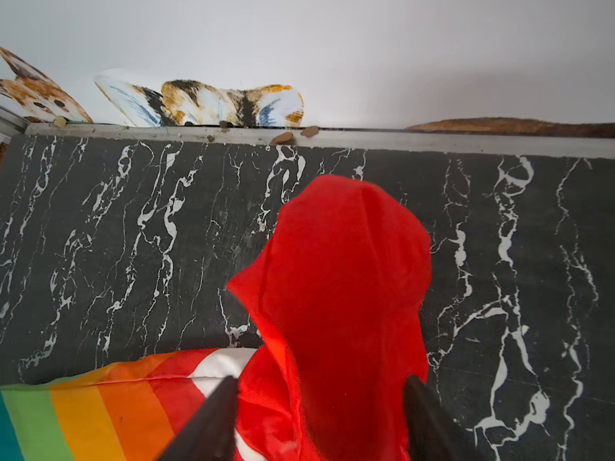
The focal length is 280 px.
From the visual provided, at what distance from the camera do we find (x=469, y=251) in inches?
8.94

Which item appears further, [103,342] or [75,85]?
[75,85]

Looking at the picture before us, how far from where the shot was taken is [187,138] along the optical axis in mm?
369

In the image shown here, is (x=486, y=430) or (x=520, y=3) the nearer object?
(x=486, y=430)

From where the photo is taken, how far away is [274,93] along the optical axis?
0.997ft

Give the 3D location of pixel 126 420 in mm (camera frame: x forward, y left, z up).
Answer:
(238, 151, -148)

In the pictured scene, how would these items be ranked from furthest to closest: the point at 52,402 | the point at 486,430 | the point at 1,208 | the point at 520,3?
the point at 1,208 → the point at 52,402 → the point at 520,3 → the point at 486,430

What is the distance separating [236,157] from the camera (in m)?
0.33

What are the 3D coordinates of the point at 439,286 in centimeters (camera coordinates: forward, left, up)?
(22.8, -11.2, -4.5)

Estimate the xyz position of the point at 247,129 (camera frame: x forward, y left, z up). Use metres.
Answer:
(0.343, 0.072, 0.115)

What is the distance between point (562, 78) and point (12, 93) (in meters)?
0.70

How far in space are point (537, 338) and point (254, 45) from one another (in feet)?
1.09

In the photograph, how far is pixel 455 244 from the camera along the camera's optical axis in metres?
0.23

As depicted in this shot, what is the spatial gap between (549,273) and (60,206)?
576 mm

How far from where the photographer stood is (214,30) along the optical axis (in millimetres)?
263

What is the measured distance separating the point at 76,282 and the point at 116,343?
105 mm

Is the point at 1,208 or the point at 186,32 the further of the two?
the point at 1,208

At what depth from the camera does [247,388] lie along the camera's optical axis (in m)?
0.21

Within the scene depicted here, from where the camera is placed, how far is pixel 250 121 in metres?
0.35

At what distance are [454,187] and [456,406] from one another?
167 millimetres

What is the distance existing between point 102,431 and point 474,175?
0.38 meters

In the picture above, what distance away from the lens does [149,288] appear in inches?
12.78

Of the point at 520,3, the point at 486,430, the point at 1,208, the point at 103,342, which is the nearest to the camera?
the point at 486,430
